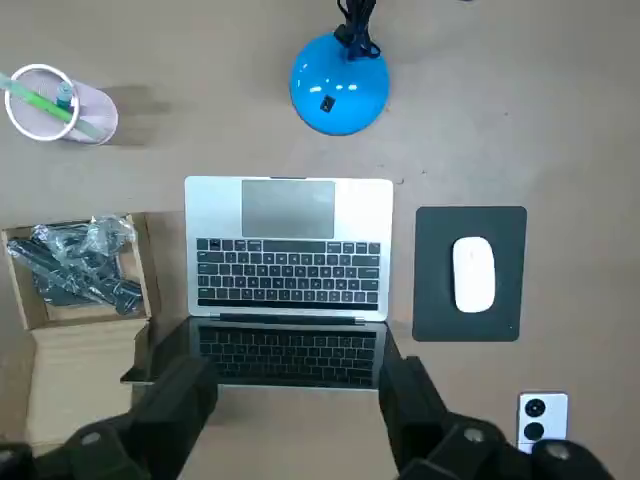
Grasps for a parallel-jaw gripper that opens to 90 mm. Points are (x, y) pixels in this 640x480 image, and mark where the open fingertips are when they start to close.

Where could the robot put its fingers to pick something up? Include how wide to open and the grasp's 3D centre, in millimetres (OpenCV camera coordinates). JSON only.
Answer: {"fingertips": [[445, 275], [496, 272]], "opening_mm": 76, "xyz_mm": [220, 44, 574]}

